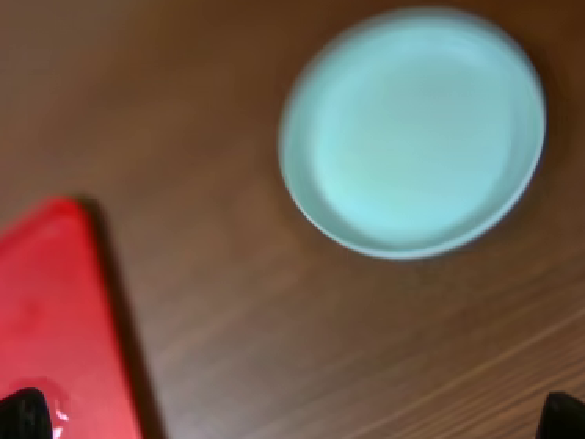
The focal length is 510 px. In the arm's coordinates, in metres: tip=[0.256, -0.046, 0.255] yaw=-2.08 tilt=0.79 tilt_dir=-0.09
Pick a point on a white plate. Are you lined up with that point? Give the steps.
White plate: pixel (414, 123)
Going straight down, the gripper lands at: (448, 386)
Gap right in the picture: about -0.010 m
Gap up in the picture: about 0.190 m
Picture right, in the arm's axes = (cos(yaw), sin(yaw)) = (cos(-2.08), sin(-2.08)) = (-0.487, -0.873)
Picture up, in the arm's axes = (-sin(yaw), cos(yaw)) = (0.873, -0.487)
Move = gap right * picture right + gap up * picture up = -0.010 * (-0.487, -0.873) + 0.190 * (0.873, -0.487) = (0.171, -0.084) m
Goal = tip + move = (0.256, -0.046) + (0.171, -0.084) = (0.427, -0.130) m
Distance to move = sqrt(0.171^2 + (-0.084)^2) = 0.191 m
Lined up (within 0.02 m)? 0.191 >= 0.02, so no
